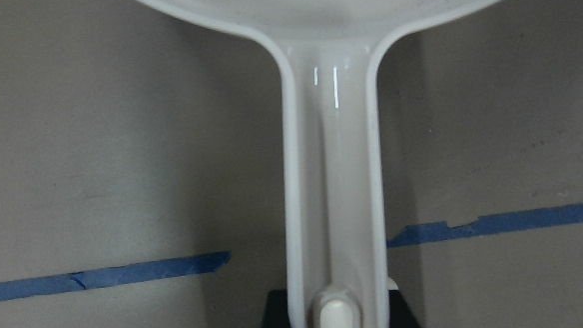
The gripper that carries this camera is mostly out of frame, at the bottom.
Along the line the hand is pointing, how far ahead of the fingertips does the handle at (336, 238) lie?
0.005 metres
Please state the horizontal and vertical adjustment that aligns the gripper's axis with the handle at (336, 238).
right by 0.001 metres and up by 0.028 metres
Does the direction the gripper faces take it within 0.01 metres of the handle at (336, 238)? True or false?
false
